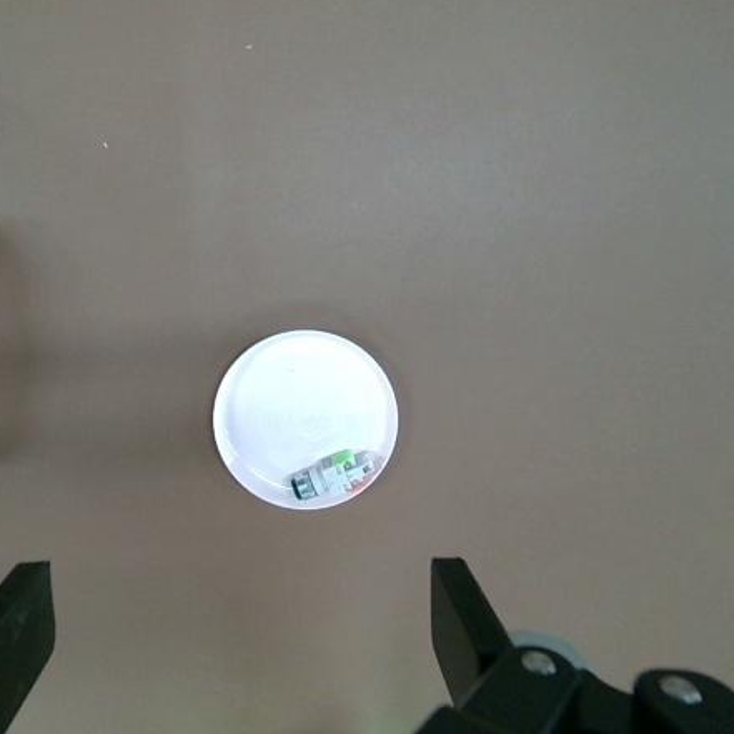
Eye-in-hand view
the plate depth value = 65 cm
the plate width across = 18 cm
